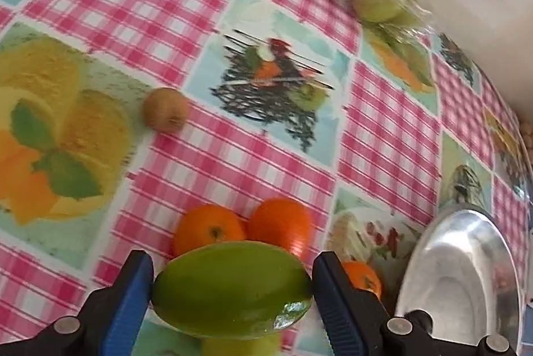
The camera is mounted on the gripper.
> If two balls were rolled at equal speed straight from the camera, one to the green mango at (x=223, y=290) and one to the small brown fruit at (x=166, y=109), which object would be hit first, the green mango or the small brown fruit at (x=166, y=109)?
the green mango
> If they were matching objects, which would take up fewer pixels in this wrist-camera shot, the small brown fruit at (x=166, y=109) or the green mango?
the small brown fruit
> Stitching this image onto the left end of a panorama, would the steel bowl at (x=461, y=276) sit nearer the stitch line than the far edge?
yes
